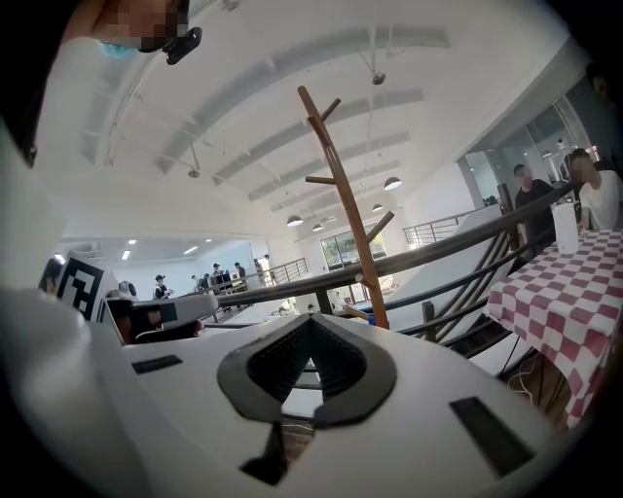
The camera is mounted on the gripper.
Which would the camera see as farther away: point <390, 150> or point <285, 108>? point <390, 150>
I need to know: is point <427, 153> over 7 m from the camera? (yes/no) no
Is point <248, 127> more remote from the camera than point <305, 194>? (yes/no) no
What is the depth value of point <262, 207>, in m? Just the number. 5.08
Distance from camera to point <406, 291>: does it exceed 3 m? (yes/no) no
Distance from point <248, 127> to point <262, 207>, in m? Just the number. 3.04
